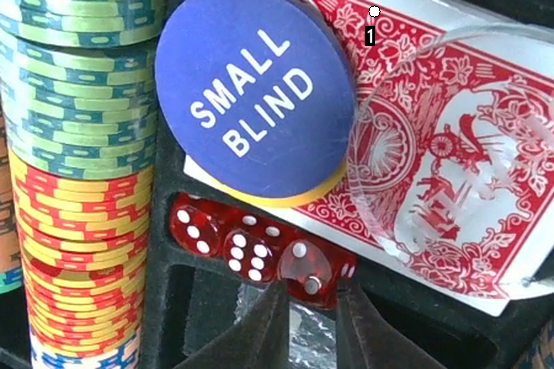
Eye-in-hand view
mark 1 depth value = 104 mm
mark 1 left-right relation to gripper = Right
